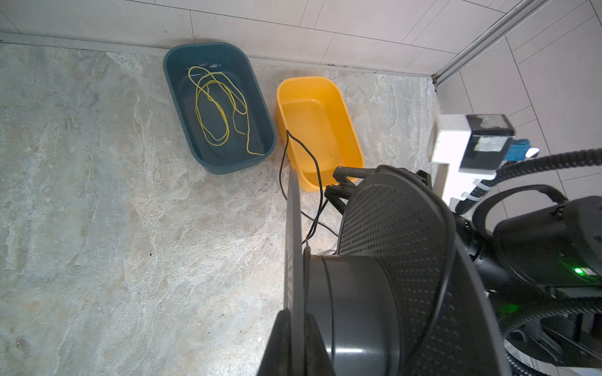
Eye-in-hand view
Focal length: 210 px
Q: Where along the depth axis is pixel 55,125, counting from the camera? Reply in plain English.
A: 37.1 centimetres from the camera.
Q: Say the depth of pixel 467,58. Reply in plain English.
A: About 66.2 centimetres from the camera.
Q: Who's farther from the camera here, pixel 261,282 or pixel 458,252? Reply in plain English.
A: That would be pixel 261,282.
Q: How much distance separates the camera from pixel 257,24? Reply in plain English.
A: Estimated at 47.0 centimetres.
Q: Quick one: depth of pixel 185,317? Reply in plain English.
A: The camera is 37.3 centimetres from pixel 185,317.
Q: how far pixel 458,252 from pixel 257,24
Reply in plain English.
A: Estimated: 56.6 centimetres.
